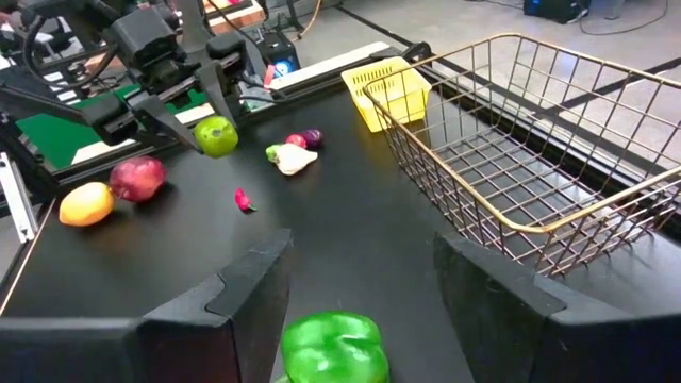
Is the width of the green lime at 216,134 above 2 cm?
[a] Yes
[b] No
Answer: a
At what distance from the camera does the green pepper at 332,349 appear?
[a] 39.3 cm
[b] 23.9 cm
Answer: b
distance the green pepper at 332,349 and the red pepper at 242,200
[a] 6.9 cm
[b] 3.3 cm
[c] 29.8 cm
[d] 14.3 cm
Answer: c
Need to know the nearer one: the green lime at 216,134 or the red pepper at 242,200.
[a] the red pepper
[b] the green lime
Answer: b
